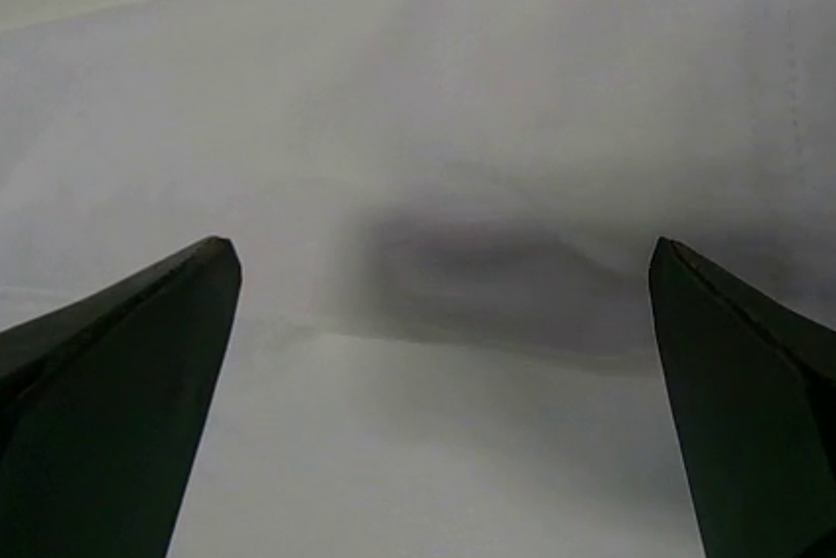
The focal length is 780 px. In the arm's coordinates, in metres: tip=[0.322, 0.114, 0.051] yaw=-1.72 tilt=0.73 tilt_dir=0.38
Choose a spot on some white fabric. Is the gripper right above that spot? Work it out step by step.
White fabric: at (442, 144)
Spot straight below the gripper: (516, 202)
Offset right in the picture ≈ -0.019 m
Offset up in the picture ≈ 0.011 m
Picture right, in the arm's axes = (cos(yaw), sin(yaw)) = (cos(-1.72), sin(-1.72)) = (-0.149, -0.989)
Picture up, in the arm's axes = (-sin(yaw), cos(yaw)) = (0.989, -0.149)
Move = offset right * picture right + offset up * picture up = -0.019 * (-0.149, -0.989) + 0.011 * (0.989, -0.149) = (0.014, 0.017) m
New position = tip + move = (0.322, 0.114) + (0.014, 0.017) = (0.336, 0.131) m
Distance to move = sqrt(0.014^2 + 0.017^2) = 0.022 m
Lined up (within 0.02 m)? 0.022 >= 0.02, so no
